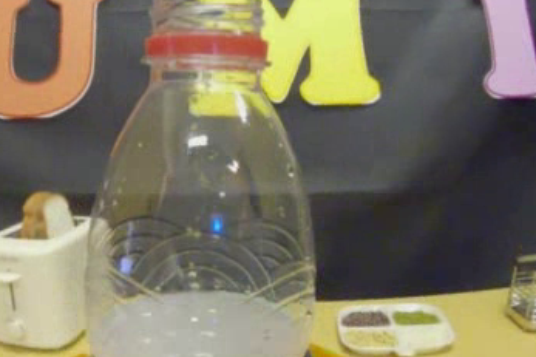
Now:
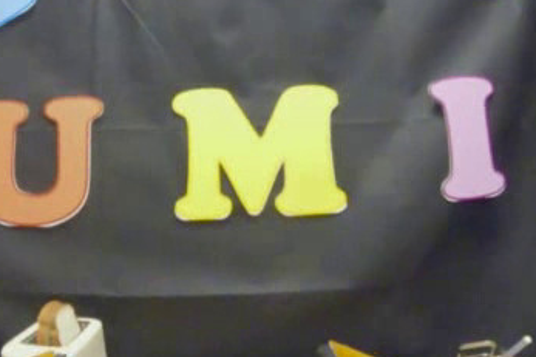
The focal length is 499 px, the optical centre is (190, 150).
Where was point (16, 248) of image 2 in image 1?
[10, 142]
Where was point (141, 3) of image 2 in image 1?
out of view
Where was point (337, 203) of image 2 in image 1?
[369, 93]
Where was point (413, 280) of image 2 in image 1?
[454, 186]
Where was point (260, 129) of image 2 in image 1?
[282, 10]
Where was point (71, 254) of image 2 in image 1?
[71, 148]
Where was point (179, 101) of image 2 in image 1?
out of view
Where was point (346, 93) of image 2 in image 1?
out of view
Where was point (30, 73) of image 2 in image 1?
out of view
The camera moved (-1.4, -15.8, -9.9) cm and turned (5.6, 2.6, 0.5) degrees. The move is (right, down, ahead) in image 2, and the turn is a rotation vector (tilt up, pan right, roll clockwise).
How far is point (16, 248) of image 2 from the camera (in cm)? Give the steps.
Match in image 1: (10, 142)
Lens distortion: too large to triangulate
Depth by eye: about 97.5 cm
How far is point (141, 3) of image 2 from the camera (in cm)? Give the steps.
Match in image 1: out of view, so can't triangulate
Depth by eye: about 106.5 cm
